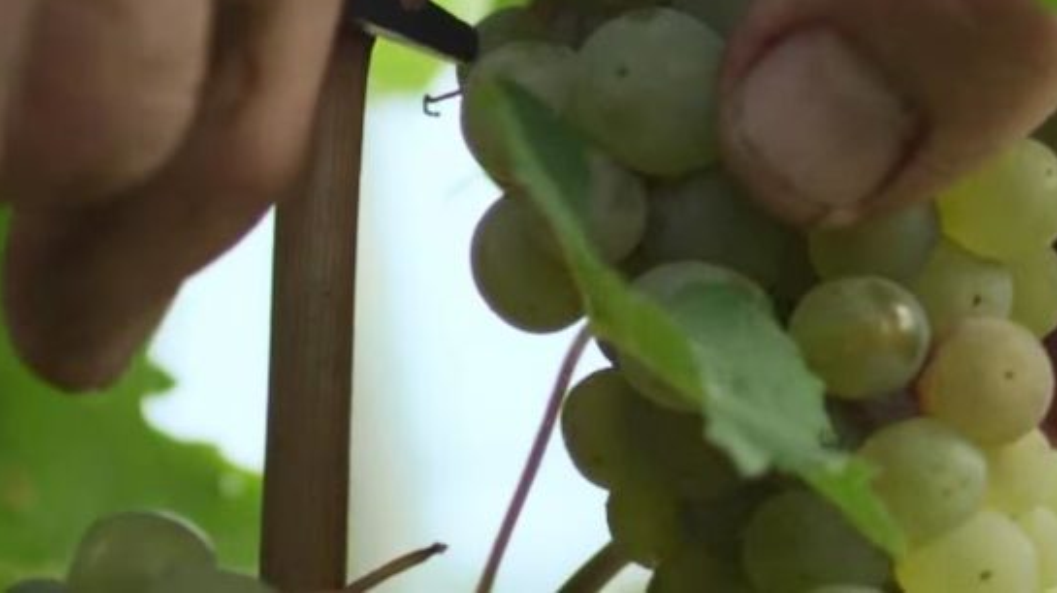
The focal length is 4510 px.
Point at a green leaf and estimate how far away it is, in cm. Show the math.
Position in the image: (691, 334)
Edges: (470, 97), (893, 545)
Apparent size = sqrt((893 - 470)^2 + (545 - 97)^2) = 616 px
Physical size: about 5.2 cm
Distance = focal length * physical size / apparent size = 4510 * 5.2 / 616 = 38.1 cm
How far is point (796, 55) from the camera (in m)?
0.409
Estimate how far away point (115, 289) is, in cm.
33.9
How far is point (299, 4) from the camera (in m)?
0.333
